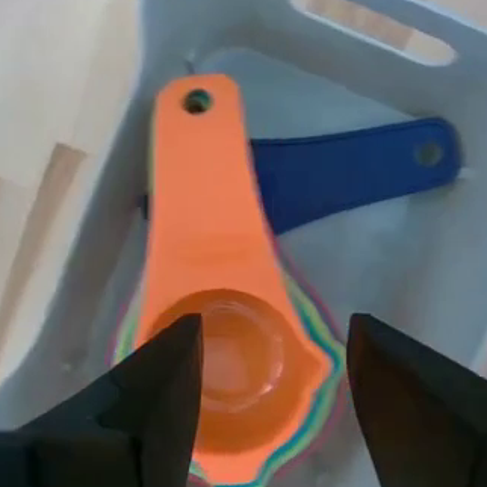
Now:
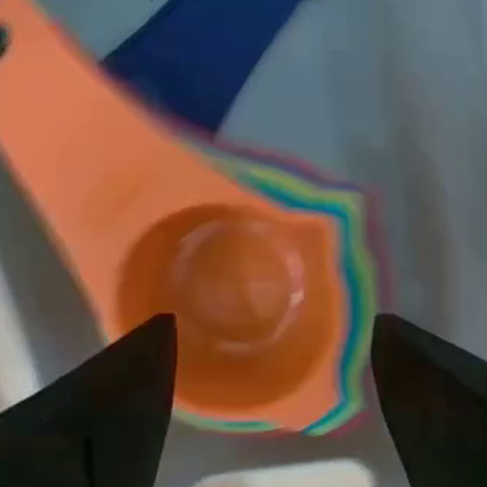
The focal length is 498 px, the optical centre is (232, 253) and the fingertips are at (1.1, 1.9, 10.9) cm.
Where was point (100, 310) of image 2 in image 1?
[140, 321]
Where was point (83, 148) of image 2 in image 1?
[208, 209]
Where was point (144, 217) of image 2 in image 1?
[215, 280]
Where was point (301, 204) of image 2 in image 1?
[318, 340]
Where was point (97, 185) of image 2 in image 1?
[199, 238]
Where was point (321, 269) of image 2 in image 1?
[301, 386]
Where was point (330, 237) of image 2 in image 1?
[322, 371]
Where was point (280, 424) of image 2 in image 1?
[205, 474]
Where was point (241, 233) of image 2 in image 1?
[261, 328]
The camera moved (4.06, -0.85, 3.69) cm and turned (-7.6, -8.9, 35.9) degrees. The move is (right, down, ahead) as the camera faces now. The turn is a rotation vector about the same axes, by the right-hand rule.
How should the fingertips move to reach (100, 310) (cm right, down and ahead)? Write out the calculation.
In image 1: (140, 321)
Lens distortion: small
Corrected for the turn = (140, 321) rotated by (7.6, 8.9, -35.9) degrees = (250, 275)
Parallax in x = 250 - 100 = 150 px
Pixels from centre = 250 - 232 = 18 px
Depth = (focal length * move right - pixels from centre * move ahead) / parallax = (498 * 4.06 - 18 * 3.69) / 150 = (2021.88 - 66.42) / 150 = 1955.46 / 150 = 13.0 cm
Right of the camera = (x - centre x) * depth / focal length = (100 - 232) * 13.0 / 498 = -3.4 cm
Down from the camera = (y - centre y) * depth / focal length = (310 - 253) * 13.0 / 498 = 1.5 cm
Offset = (right, down, depth) - fingertips = (-3.4, 1.5, 13.0) - (1.1, 1.9, 10.9) = (-4.5, -0.4, 2.1) cm
Between the fingers? no
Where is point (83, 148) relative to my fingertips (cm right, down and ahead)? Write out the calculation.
In image 1: (208, 209)
Lens distortion: small
Corrected for the turn = (208, 209) rotated by (7.6, 8.9, -35.9) degrees = (239, 145)
Parallax in x = 239 - 83 = 156 px
Pixels from centre = 239 - 232 = 7 px
Depth = (focal length * move right - pixels from centre * move ahead) / parallax = (498 * 4.06 - 7 * 3.69) / 156 = (2021.88 - 25.83) / 156 = 1996.05 / 156 = 12.8 cm
Right of the camera = (x - centre x) * depth / focal length = (83 - 232) * 12.8 / 498 = -3.8 cm
Down from the camera = (y - centre y) * depth / focal length = (148 - 253) * 12.8 / 498 = -2.7 cm
Offset = (right, down, depth) - fingertips = (-3.8, -2.7, 12.8) - (1.1, 1.9, 10.9) = (-4.9, -4.6, 1.9) cm
Between the fingers? no
